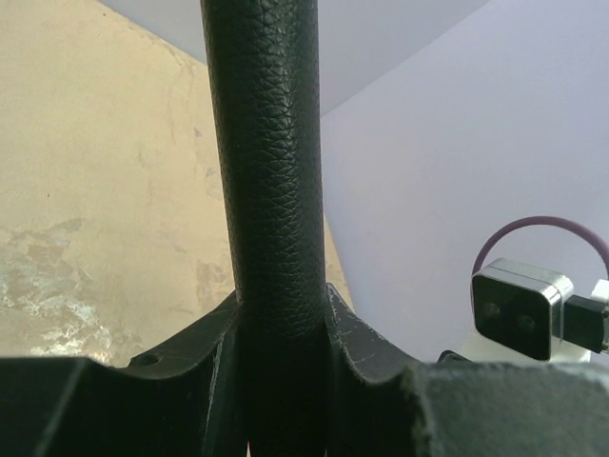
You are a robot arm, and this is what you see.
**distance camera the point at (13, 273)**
Roughly 318 millimetres.

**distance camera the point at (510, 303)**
Roughly 193 millimetres.

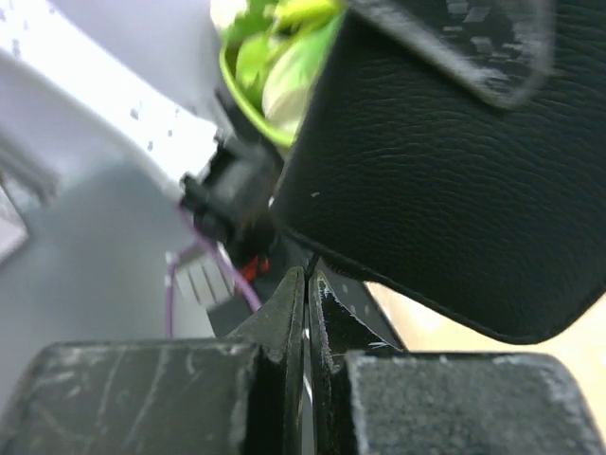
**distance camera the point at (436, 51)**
Roughly 85 millimetres.

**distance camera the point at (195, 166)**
Roughly 306 millimetres.

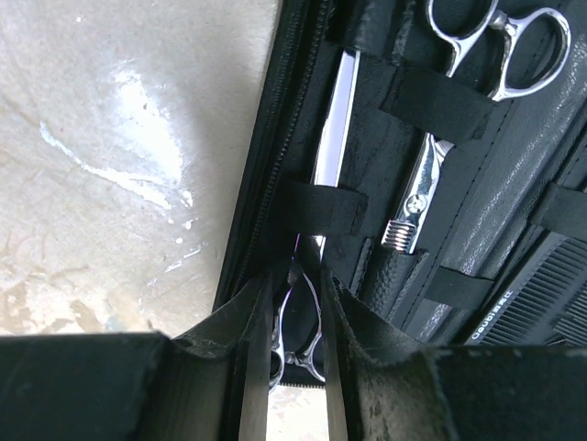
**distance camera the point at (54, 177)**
Roughly 123 millimetres.

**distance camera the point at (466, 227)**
Roughly 151 millimetres.

